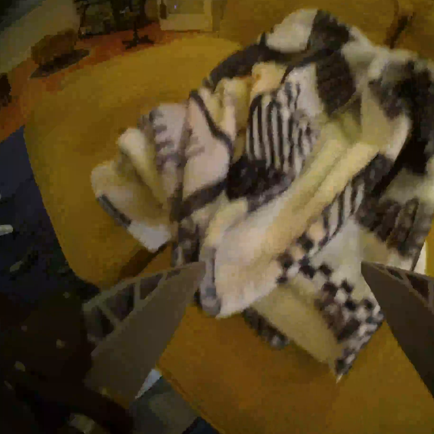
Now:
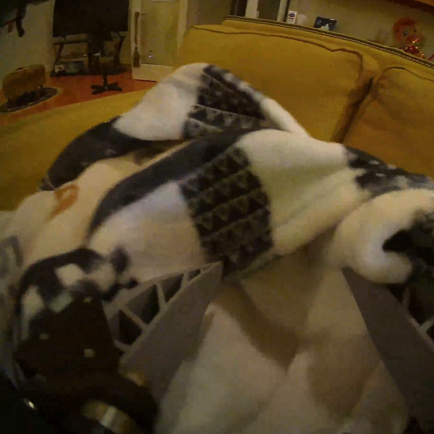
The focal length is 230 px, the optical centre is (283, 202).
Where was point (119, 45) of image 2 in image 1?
[143, 0]
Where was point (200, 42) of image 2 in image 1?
out of view
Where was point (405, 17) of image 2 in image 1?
out of view
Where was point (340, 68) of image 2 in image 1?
[378, 7]
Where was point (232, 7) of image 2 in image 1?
out of view
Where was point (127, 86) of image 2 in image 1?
[157, 38]
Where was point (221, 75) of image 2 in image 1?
[327, 15]
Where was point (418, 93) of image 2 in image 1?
out of view
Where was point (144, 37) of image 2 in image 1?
out of view
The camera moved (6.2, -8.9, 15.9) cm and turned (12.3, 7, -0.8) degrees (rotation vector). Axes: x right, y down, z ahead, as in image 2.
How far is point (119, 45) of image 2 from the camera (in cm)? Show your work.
Match in image 1: (143, 0)
Lens distortion: too large to triangulate
Depth ≈ 297.9 cm
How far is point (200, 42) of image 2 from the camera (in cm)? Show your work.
Match in image 1: out of view, so can't triangulate
Depth ≈ 65.2 cm
